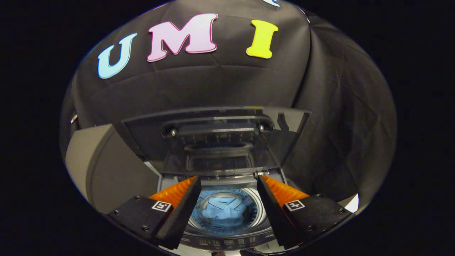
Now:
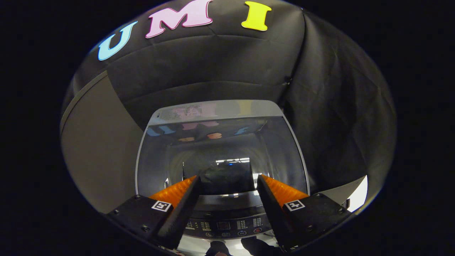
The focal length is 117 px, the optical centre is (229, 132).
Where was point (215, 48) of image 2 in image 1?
[219, 82]
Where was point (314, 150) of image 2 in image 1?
[311, 176]
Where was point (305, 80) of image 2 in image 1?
[305, 111]
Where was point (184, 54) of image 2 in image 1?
[188, 86]
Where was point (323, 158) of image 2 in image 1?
[319, 183]
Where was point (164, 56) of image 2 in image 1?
[168, 87]
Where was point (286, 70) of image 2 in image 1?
[287, 103]
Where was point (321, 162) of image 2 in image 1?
[317, 186]
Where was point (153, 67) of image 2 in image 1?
[157, 96]
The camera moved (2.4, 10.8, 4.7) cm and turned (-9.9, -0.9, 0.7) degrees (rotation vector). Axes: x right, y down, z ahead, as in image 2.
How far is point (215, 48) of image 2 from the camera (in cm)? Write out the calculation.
In image 1: (219, 82)
Lens distortion: too large to triangulate
Depth: about 45.1 cm
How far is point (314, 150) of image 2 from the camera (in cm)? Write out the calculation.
In image 1: (311, 176)
Lens distortion: too large to triangulate
Depth: about 65.2 cm
